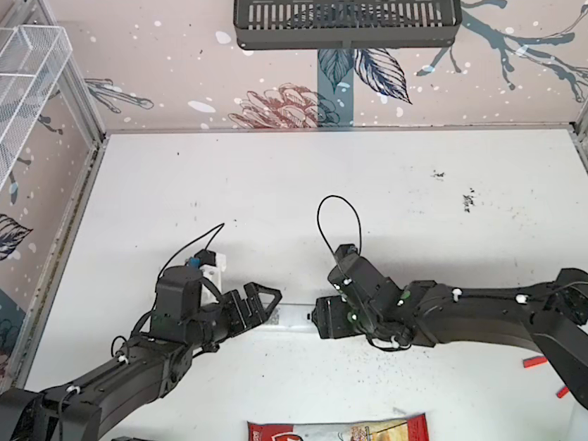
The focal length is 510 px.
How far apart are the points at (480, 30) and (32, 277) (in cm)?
106.4
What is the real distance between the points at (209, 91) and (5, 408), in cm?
86.1
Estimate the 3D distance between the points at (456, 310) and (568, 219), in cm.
60.0
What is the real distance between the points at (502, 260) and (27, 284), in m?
0.947
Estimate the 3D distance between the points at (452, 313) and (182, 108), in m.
0.884
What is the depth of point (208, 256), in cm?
85.0
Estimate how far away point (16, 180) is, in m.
0.987
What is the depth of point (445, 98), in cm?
123.7
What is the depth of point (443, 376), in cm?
86.5
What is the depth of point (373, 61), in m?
1.166
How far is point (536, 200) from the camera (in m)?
1.110
